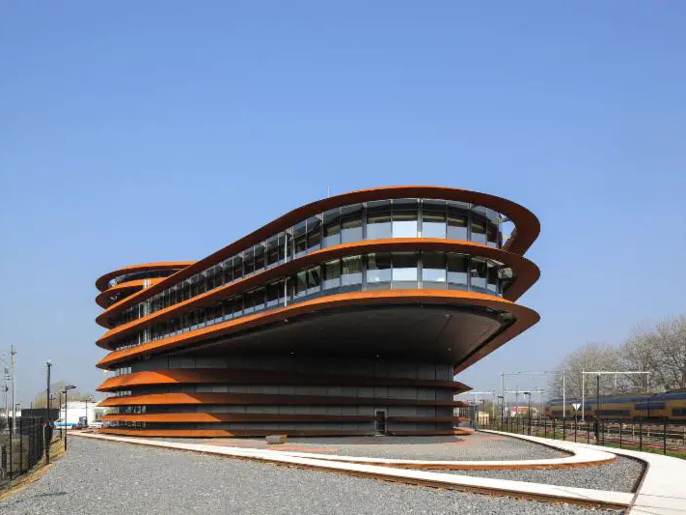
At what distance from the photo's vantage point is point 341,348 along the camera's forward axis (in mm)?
46843

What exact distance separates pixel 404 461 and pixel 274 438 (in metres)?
17.0

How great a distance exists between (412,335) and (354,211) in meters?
9.74

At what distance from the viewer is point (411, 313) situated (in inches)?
1416

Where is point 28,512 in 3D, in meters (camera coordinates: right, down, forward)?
(-7.92, 6.41, 16.93)

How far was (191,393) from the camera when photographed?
1987 inches

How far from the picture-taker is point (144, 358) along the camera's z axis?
60.3 meters

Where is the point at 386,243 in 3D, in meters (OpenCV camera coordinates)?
(2.23, -0.69, 34.63)

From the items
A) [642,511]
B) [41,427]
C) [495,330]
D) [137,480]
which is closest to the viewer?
[642,511]

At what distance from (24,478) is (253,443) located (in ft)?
58.8

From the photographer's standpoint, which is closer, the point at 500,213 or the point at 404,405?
the point at 500,213

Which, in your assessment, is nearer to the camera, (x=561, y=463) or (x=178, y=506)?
(x=178, y=506)

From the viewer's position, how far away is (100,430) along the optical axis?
237ft

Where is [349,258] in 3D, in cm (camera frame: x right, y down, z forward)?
(37, 5, 3647)

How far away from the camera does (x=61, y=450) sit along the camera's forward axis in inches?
1807

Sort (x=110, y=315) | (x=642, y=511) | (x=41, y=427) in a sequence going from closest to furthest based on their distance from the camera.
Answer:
(x=642, y=511) → (x=41, y=427) → (x=110, y=315)

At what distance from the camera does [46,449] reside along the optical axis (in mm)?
36113

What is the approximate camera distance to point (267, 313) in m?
39.5

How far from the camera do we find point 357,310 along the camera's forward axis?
3534 cm

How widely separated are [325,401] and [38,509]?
3332 centimetres

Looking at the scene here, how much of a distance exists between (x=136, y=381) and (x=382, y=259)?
1158 inches

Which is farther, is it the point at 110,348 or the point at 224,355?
the point at 110,348

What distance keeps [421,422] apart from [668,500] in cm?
3502
